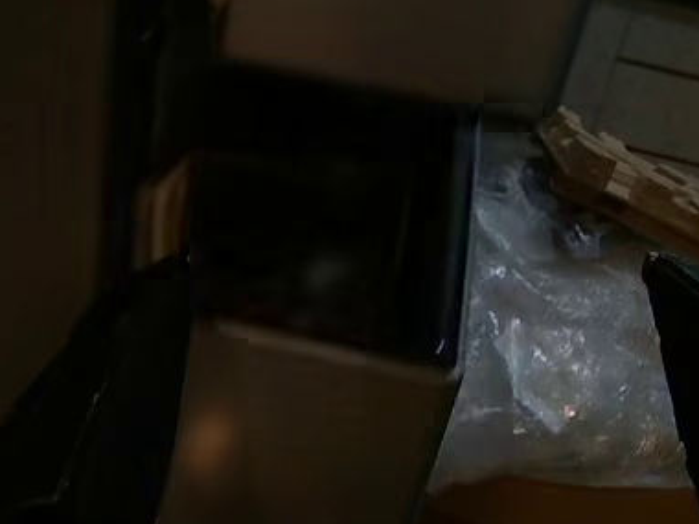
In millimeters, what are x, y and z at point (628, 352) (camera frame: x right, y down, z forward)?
(375, 120, 991)

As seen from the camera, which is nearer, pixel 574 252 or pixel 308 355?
pixel 308 355

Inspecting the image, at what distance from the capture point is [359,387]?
0.373ft

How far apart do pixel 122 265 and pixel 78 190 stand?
0.01 metres

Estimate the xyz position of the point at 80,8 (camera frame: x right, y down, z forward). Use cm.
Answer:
(-3.4, -3.2, 9.0)

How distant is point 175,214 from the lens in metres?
0.11

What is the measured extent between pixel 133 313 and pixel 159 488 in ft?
0.07

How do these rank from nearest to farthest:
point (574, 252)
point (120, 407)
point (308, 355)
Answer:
point (120, 407) < point (308, 355) < point (574, 252)

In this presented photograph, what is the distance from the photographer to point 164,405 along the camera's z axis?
3.77 inches

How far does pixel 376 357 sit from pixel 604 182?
0.99 meters

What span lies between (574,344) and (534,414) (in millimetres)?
115

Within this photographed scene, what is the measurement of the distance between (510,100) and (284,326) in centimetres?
4.7

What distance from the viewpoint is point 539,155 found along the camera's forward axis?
3.734 ft

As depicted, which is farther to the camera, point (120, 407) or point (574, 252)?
point (574, 252)

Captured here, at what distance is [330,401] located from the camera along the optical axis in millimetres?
116

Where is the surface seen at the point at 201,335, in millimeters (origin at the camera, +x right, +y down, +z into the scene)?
(-22, 11, 111)

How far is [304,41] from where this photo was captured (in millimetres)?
93

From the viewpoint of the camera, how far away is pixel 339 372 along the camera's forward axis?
113 millimetres

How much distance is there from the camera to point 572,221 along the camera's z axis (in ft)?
3.43

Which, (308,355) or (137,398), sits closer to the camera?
(137,398)

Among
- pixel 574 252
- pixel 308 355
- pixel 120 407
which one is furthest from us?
pixel 574 252

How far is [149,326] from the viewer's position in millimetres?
88

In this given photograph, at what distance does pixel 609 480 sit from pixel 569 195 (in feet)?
1.26
